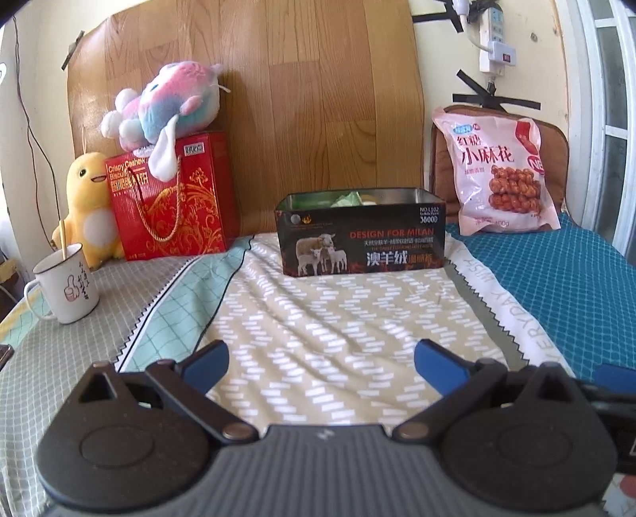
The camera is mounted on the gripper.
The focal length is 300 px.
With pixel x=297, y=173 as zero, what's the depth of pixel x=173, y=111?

about -18.8 centimeters

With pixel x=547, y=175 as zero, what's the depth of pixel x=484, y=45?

about -14.0 centimeters

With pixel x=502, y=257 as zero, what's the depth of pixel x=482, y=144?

about 5.9 centimeters

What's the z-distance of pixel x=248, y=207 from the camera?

about 53.7 centimeters

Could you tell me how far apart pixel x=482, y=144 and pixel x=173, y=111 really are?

about 48.7 centimeters

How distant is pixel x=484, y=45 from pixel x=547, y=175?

about 31.4 centimeters

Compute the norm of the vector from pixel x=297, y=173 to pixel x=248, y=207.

about 11.2 centimeters

